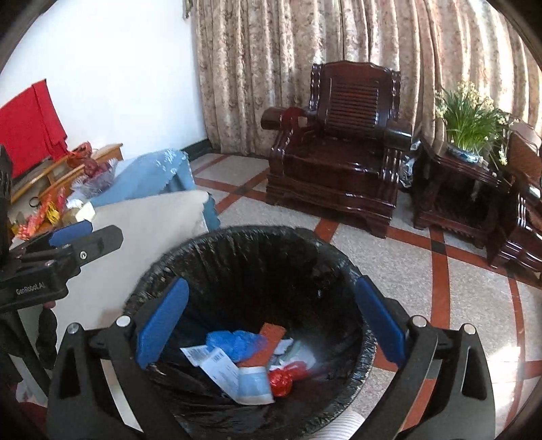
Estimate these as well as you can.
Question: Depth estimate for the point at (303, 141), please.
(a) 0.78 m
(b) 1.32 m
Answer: b

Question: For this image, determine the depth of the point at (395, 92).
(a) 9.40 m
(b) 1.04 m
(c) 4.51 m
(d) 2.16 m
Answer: b

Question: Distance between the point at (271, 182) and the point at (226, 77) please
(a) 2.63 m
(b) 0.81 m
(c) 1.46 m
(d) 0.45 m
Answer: c

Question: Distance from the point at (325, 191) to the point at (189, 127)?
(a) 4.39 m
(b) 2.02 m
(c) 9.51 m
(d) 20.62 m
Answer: b

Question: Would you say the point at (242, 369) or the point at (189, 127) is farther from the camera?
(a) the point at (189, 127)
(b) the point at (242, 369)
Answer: a

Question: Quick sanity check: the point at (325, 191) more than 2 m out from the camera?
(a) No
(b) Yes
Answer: a

